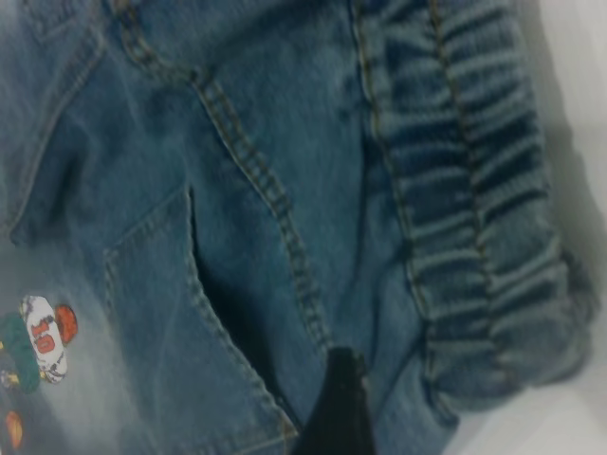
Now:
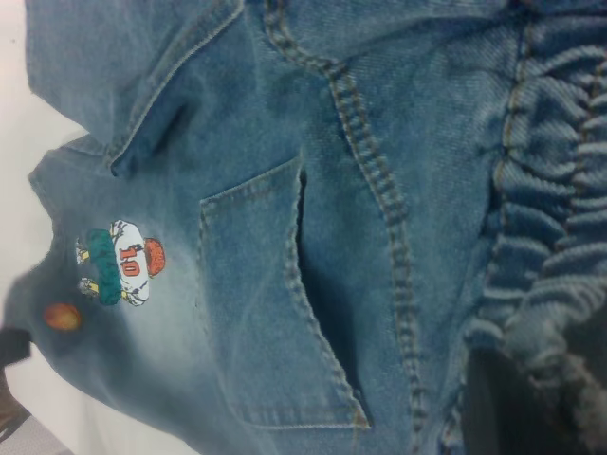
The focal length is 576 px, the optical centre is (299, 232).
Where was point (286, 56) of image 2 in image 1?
[151, 72]
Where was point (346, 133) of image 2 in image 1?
[222, 138]
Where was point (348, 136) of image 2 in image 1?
[224, 140]
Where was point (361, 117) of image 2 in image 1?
[233, 120]
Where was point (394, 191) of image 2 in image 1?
[276, 186]
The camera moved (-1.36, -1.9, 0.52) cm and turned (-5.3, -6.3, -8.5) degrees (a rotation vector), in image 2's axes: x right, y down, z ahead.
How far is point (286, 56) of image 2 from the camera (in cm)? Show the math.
Match in image 1: (151, 72)
Lens distortion: small
Corrected for the turn = (151, 72) rotated by (5.3, 6.3, 8.5) degrees = (242, 1)
Shift in y = 1 - 56 = -55 px
Pixels from centre = 1 - 232 = -231 px
Depth = (focal length * move down - pixels from centre * move ahead) / shift = (576 * (-1.9) - (-231) * 0.52) / (-55) = (-1094.4 - (-120.12)) / (-55) = -974.28 / (-55) = 17.7 cm
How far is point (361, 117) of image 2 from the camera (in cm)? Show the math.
Match in image 1: (233, 120)
Lens distortion: small
Corrected for the turn = (233, 120) rotated by (5.3, 6.3, 8.5) degrees = (317, 60)
Shift in y = 60 - 117 = -57 px
Pixels from centre = 60 - 232 = -172 px
Depth = (focal length * move down - pixels from centre * move ahead) / shift = (576 * (-1.9) - (-172) * 0.52) / (-57) = (-1094.4 - (-89.44)) / (-57) = -1004.96 / (-57) = 17.6 cm
